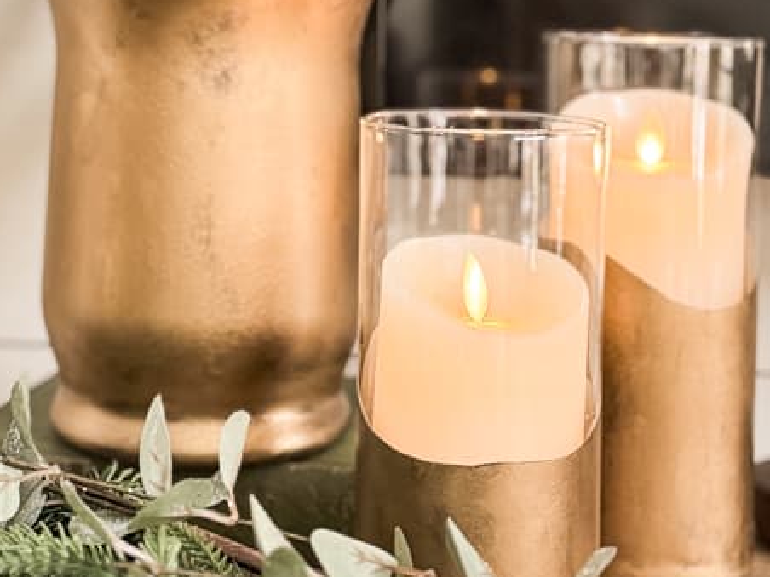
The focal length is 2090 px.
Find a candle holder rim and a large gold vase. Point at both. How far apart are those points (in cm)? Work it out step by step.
Candle holder rim: at (484, 123), depth ≈ 72.2 cm
Large gold vase: at (203, 199), depth ≈ 76.9 cm
Gap in the image plane ≈ 10.3 cm
Depth gap = 76.9 - 72.2 = 4.7 cm
Distance = √(gap in the image plane² + depth gap²) = √(10.3² + 4.7²) = 11.3 cm
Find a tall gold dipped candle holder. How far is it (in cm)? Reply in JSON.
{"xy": [484, 341], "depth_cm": 64.8}
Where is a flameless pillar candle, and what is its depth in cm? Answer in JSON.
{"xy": [479, 351], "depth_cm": 64.6}
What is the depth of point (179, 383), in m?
0.772
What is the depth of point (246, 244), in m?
0.772
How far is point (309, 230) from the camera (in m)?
0.785
